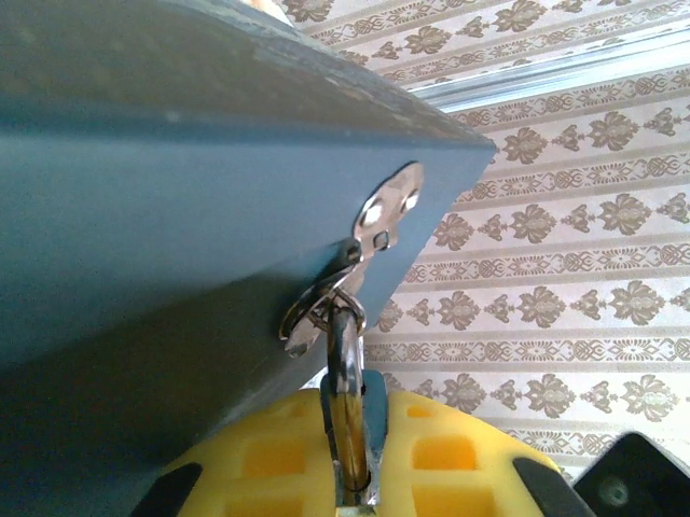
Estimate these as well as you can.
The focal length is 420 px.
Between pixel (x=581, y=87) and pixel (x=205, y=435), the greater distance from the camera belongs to pixel (x=581, y=87).
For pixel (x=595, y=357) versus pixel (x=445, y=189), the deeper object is pixel (x=595, y=357).
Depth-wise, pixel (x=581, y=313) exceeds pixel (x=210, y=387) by 0.590 m.
